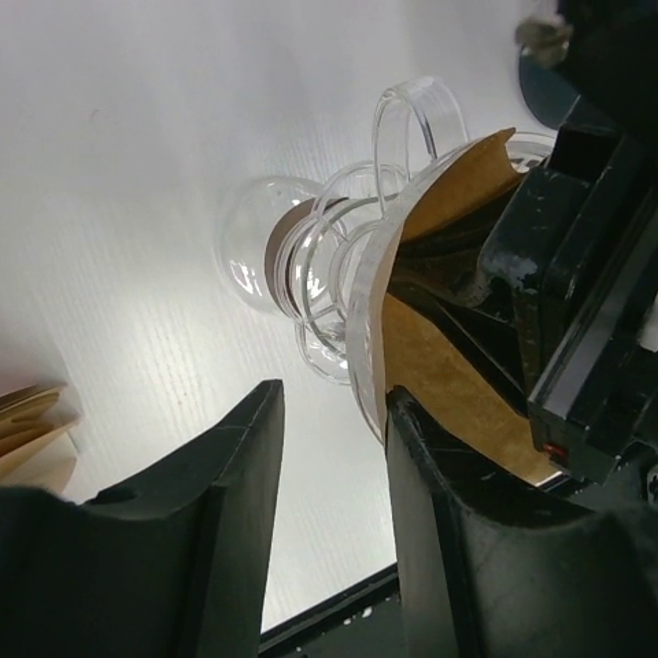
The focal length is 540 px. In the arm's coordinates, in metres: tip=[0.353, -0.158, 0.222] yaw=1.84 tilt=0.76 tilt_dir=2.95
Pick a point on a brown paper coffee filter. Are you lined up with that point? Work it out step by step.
Brown paper coffee filter: at (422, 362)
Going straight down, the gripper lands at: (208, 300)
Error right in the picture ~ 0.038 m
Error up in the picture ~ 0.003 m
Picture right, in the arm's axes = (cos(yaw), sin(yaw)) = (cos(1.84), sin(1.84)) = (-0.266, 0.964)
Picture up, in the arm's axes = (-sin(yaw), cos(yaw)) = (-0.964, -0.266)
Move = error right * picture right + error up * picture up = 0.038 * (-0.266, 0.964) + 0.003 * (-0.964, -0.266) = (-0.013, 0.036) m
Target = tip + move = (0.353, -0.158) + (-0.013, 0.036) = (0.340, -0.122) m
Length of the move = sqrt((-0.013)**2 + 0.036**2) = 0.038 m
Lined up (within 0.02 m)? 0.038 >= 0.02, so no
